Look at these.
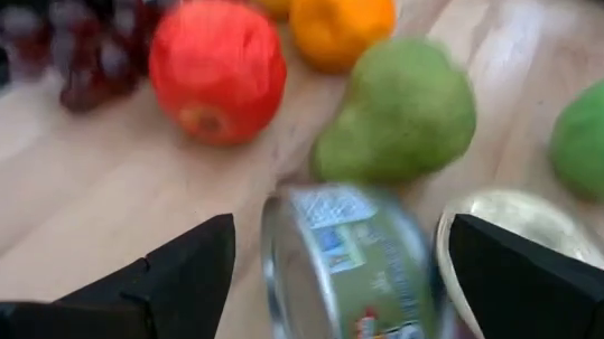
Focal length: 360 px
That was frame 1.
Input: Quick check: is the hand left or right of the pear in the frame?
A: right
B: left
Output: B
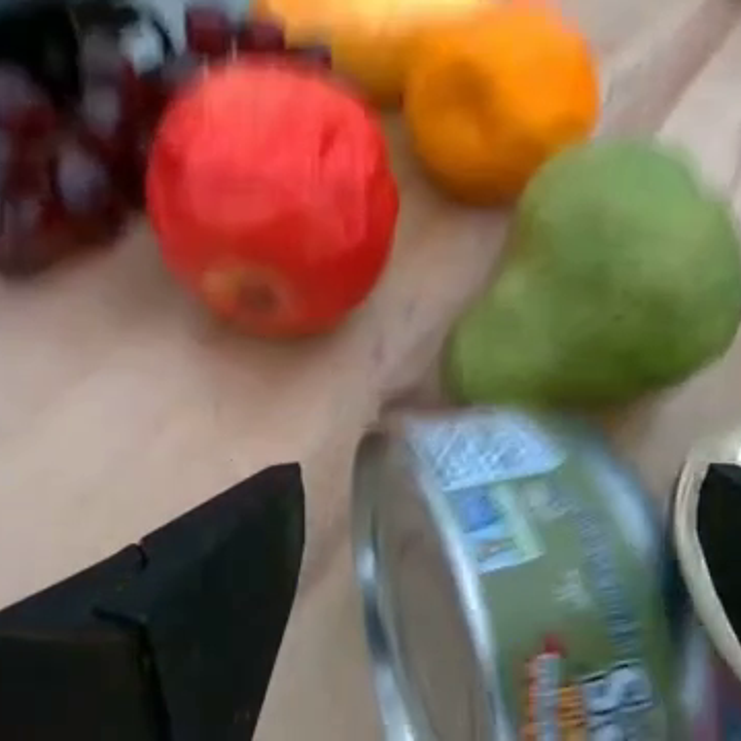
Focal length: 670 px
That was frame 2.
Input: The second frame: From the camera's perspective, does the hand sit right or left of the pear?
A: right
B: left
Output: B
